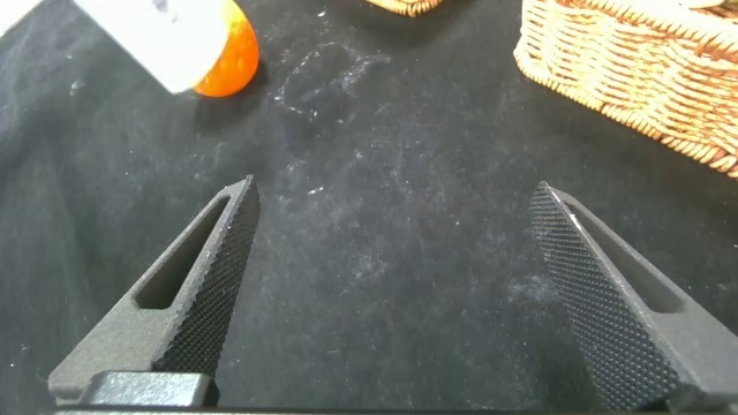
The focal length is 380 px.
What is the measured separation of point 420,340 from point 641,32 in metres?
0.166

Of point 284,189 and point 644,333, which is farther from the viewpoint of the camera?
point 284,189

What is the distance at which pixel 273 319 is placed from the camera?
215 millimetres

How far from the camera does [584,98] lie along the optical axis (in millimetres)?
208

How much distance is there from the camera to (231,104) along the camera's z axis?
12.34 inches

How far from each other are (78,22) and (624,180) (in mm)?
640

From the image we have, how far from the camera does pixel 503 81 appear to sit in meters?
0.235

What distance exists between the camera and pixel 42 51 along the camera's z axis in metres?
0.488

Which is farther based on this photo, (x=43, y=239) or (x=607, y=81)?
(x=43, y=239)

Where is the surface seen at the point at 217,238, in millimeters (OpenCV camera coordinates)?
(-38, 7, 96)

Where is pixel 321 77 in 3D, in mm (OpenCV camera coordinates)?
(-35, -104, 291)

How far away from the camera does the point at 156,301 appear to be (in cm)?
8.4

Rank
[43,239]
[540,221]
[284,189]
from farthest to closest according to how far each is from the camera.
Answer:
[43,239], [284,189], [540,221]

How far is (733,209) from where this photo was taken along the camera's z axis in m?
0.166

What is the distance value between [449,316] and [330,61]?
0.214m

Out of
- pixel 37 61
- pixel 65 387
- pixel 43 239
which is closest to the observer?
pixel 65 387

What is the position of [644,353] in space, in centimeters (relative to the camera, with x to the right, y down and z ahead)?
(5.4, 2.8, 7.2)

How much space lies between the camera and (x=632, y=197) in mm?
181

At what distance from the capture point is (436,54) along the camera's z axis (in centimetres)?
26.2

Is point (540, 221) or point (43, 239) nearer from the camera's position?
point (540, 221)

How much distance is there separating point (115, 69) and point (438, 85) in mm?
363

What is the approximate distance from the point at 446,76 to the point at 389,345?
0.175 m

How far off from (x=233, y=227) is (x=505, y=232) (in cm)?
14.2
